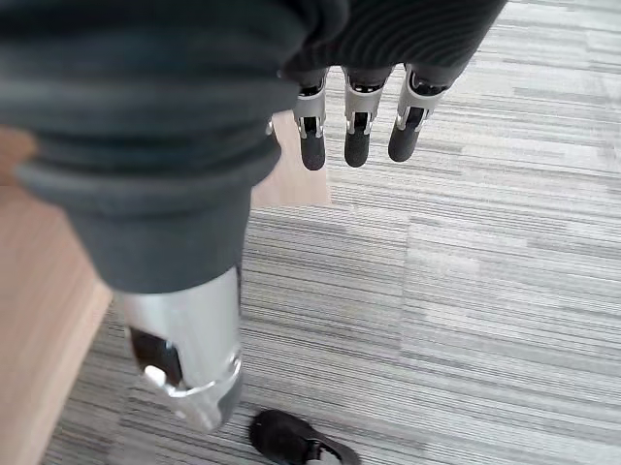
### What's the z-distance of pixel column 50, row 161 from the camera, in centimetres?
About 4.9 cm.

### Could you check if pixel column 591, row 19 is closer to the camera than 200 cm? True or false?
True.

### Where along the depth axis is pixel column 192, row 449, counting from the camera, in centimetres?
About 48.7 cm.

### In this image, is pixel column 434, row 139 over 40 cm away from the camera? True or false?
True.

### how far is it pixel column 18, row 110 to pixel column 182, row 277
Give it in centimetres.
Estimated: 3.5 cm.

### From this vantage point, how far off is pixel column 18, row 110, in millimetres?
45 mm from the camera.

